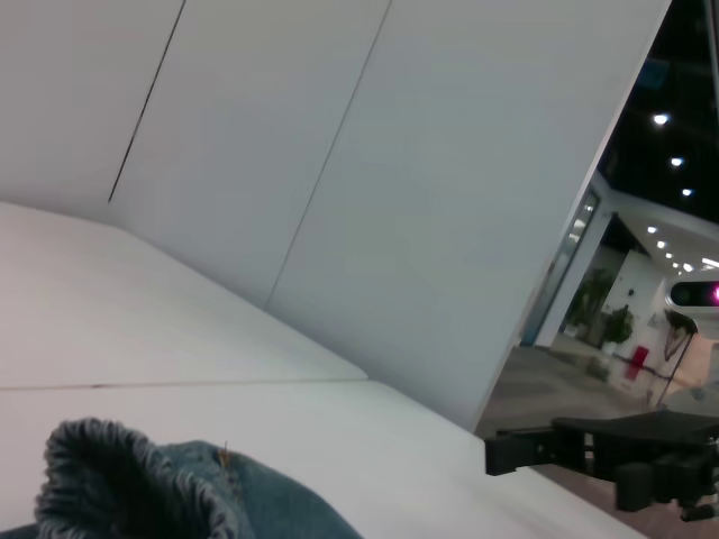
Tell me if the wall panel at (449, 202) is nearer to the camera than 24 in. No.
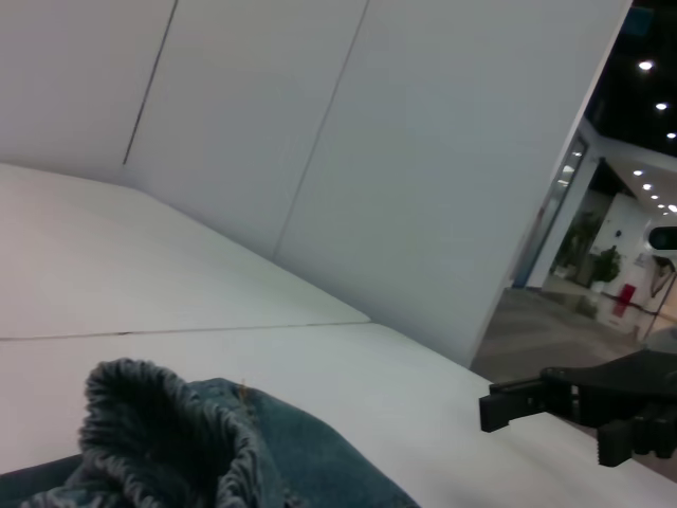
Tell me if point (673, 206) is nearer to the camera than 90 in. No.
